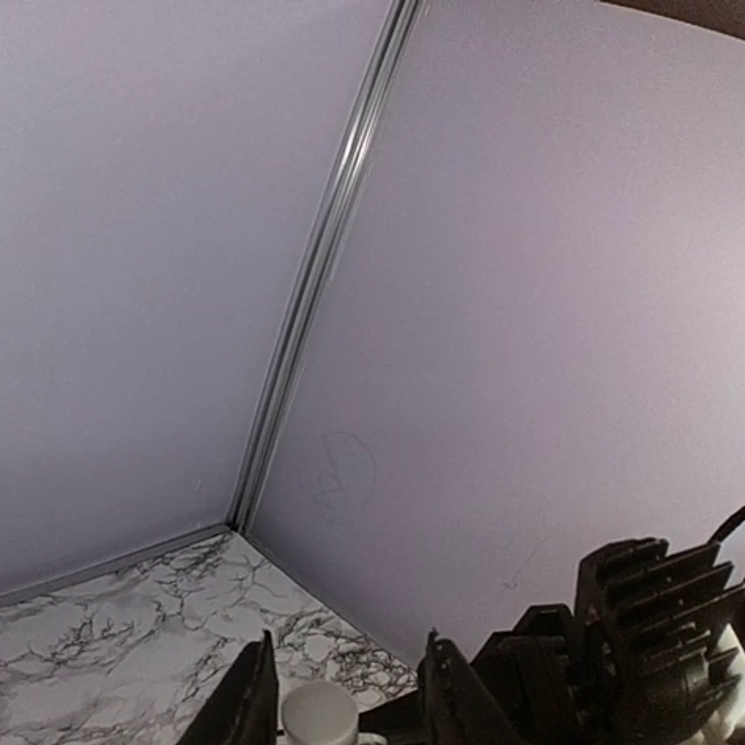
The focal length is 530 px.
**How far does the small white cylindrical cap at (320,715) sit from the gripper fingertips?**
15 mm

